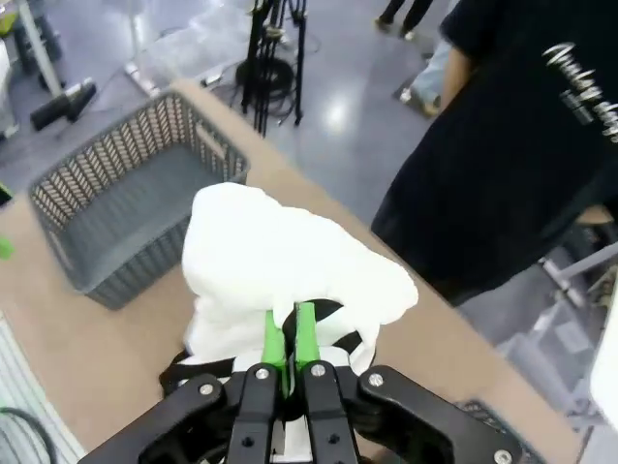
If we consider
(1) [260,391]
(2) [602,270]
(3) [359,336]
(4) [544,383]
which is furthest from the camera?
(2) [602,270]

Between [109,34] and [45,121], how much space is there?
0.986 meters

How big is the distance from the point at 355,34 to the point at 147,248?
2527 millimetres

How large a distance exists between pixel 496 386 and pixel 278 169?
56.2 cm

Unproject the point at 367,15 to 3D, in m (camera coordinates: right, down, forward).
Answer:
(0.489, -1.816, 2.532)

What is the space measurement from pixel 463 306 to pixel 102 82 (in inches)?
95.35

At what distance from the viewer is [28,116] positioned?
5.272 ft

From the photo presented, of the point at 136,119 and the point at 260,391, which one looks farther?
the point at 136,119

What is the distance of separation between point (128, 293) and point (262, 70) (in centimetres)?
141.0

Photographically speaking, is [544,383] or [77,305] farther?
[544,383]

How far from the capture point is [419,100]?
2036 millimetres

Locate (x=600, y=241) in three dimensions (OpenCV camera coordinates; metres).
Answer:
(1.875, 0.050, 1.709)

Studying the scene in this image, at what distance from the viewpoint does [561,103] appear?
0.342m

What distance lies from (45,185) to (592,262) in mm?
2153

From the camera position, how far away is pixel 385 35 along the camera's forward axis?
2418 millimetres

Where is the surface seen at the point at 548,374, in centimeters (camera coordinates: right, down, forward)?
(114.9, 67.4, 130.7)

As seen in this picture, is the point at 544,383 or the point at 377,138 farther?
the point at 377,138

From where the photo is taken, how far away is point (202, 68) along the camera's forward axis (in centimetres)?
184.5

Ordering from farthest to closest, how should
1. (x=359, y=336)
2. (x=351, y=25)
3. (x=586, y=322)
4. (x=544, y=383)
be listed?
(x=351, y=25) > (x=586, y=322) > (x=544, y=383) > (x=359, y=336)

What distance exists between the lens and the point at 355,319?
0.513ft

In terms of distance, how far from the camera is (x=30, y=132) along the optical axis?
5.119 ft

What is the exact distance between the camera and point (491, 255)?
57.1 centimetres

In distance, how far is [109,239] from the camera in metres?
0.528
